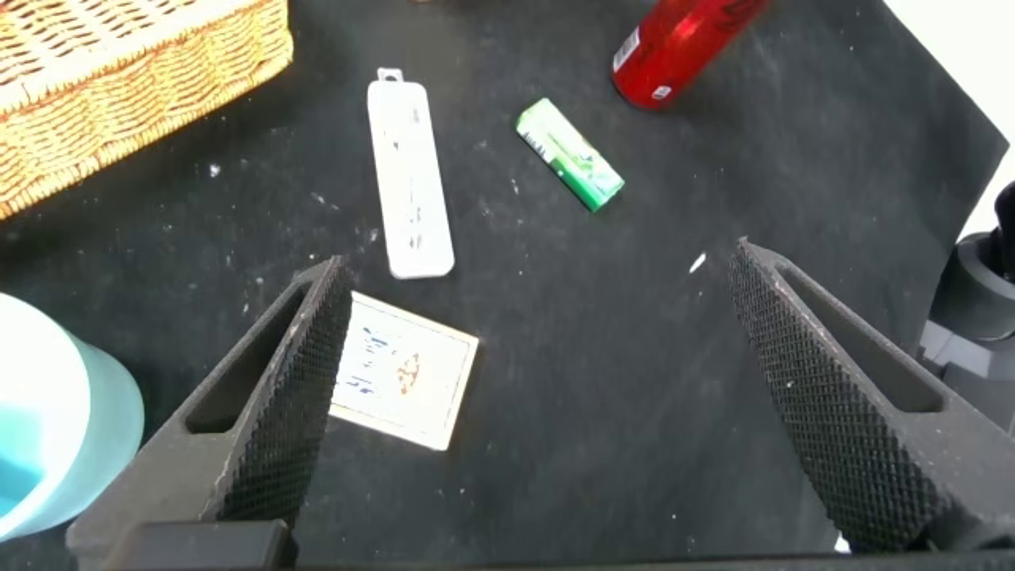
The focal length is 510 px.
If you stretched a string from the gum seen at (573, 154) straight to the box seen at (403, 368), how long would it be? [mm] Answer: 183 mm
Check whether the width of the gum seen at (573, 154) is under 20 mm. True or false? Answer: false
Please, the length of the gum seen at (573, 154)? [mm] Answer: 82 mm
